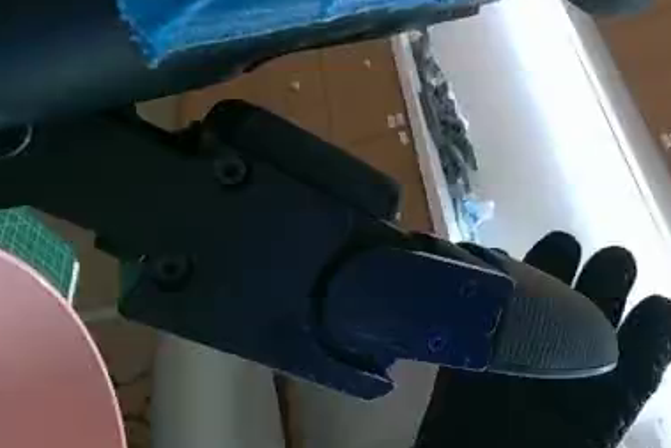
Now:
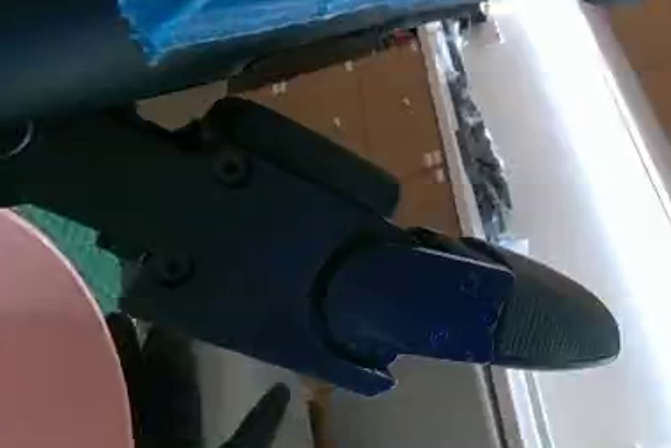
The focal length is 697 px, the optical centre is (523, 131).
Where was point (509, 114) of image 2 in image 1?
[473, 74]
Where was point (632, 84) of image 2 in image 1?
[597, 43]
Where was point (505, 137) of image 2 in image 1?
[470, 97]
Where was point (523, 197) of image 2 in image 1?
[488, 158]
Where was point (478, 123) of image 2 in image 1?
[442, 83]
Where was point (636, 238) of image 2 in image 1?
[602, 197]
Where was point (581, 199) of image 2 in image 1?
[547, 159]
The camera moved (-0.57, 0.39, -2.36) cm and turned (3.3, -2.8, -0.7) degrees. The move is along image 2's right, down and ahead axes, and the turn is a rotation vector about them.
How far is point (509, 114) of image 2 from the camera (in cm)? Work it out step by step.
In image 1: (473, 74)
Lens distortion: small
With the camera's turn undone = (473, 74) rotated by (-3.3, 2.8, 0.7) degrees = (508, 114)
Disparity in x = 508 - 509 = -1 px, too small to triangulate
Depth by eye: about 306.9 cm
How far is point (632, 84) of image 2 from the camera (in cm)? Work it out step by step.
In image 1: (597, 43)
Lens distortion: small
With the camera's turn undone = (597, 43) rotated by (-3.3, 2.8, 0.7) degrees = (632, 84)
Disparity in x = 632 - 632 = 0 px, too small to triangulate
Depth by eye: about 237.1 cm
